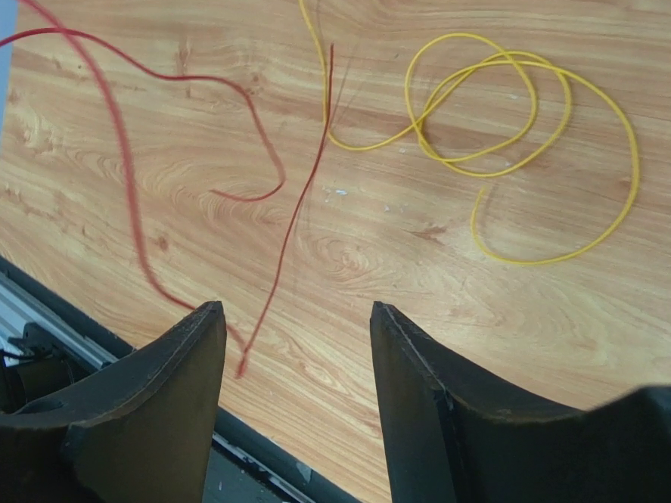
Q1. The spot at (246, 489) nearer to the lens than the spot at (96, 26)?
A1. yes

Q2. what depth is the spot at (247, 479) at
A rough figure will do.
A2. 16 inches

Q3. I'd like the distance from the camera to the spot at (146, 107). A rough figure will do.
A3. 18 inches

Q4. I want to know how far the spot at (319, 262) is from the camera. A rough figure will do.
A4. 15 inches

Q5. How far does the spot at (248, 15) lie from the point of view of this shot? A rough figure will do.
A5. 16 inches

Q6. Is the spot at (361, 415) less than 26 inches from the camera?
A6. yes

